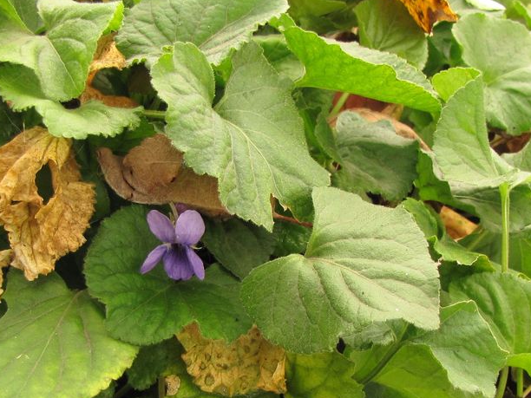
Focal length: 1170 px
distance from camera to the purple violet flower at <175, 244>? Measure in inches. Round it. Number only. 12
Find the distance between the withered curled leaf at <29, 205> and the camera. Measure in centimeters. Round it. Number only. 30
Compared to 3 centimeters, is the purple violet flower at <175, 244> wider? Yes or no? no
